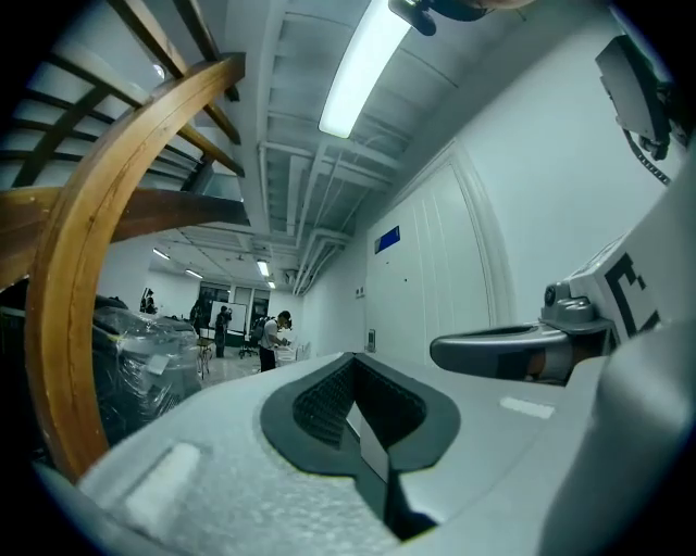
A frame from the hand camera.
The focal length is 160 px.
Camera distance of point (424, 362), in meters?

0.672 meters

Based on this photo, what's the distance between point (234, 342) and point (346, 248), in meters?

5.551 meters

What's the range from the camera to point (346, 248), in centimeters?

212.8 centimeters

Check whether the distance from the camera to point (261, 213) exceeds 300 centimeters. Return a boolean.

False

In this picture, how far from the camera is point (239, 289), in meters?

4.537 meters

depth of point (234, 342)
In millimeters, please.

4849 millimeters

